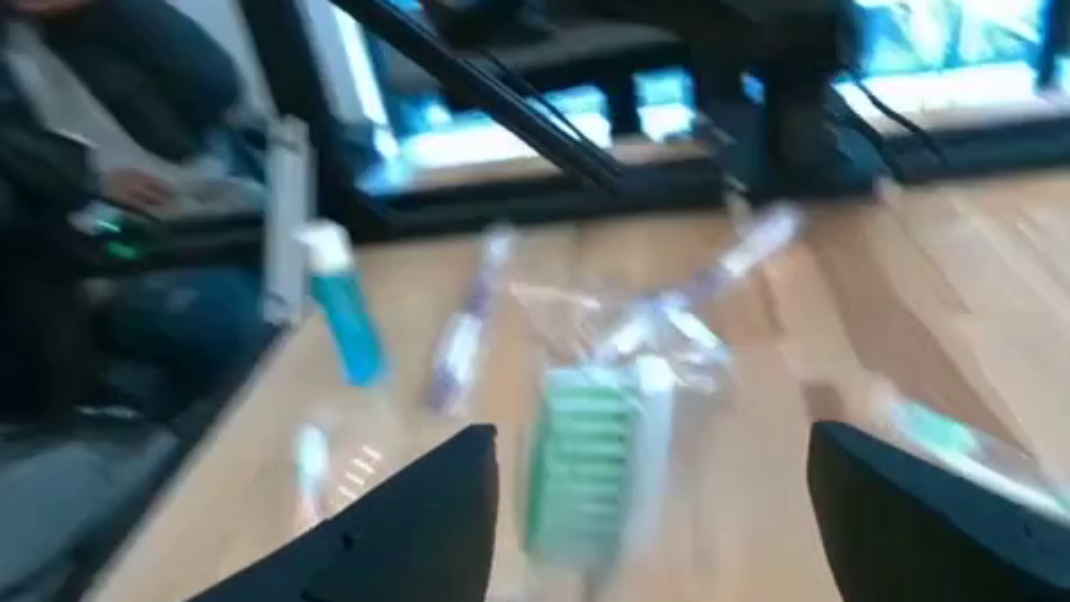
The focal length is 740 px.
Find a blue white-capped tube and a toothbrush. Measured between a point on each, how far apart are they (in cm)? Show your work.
Blue white-capped tube: pixel (337, 287), depth ≈ 39.7 cm
Toothbrush: pixel (457, 355), depth ≈ 43.3 cm
Gap in the image plane ≈ 7.0 cm
Depth gap = 43.3 - 39.7 = 3.6 cm
Distance = √(gap in the image plane² + depth gap²) = √(7.0² + 3.6²) = 7.9 cm
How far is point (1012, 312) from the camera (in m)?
0.39
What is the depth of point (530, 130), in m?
0.54
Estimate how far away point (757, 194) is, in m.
0.54
